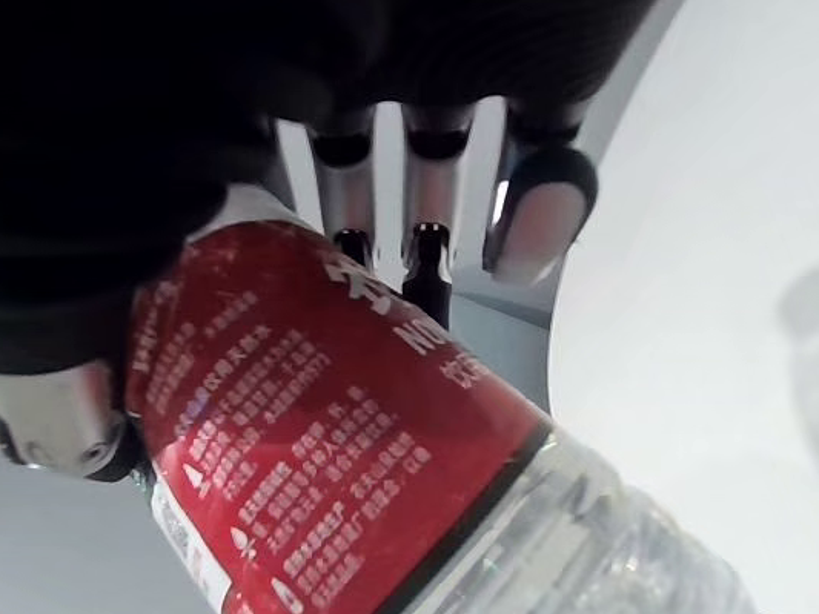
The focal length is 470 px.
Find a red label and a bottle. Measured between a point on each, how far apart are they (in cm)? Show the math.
Red label: pixel (323, 430), depth ≈ 6.7 cm
Bottle: pixel (412, 550), depth ≈ 6.0 cm
Offset across the image ≈ 1.9 cm
Depth offset = 6.7 − 6.0 = 0.7 cm
Distance = √(offset across the image² + depth offset²) = √(1.9² + 0.7²) = 2.0 cm
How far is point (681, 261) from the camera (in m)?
0.311
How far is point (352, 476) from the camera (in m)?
0.064
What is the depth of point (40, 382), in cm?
6.8
